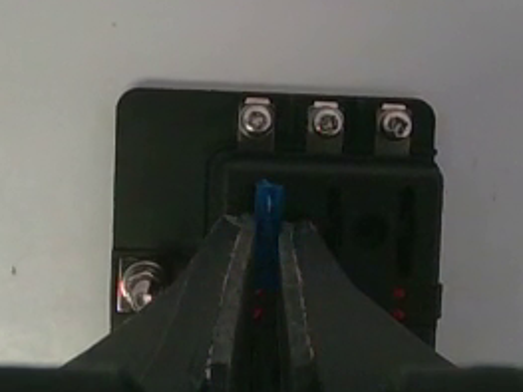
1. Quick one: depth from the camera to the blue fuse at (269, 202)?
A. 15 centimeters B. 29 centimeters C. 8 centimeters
A.
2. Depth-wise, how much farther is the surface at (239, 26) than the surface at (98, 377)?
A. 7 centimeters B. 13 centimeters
B.
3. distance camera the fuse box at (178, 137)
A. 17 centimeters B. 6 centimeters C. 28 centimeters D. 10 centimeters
A.
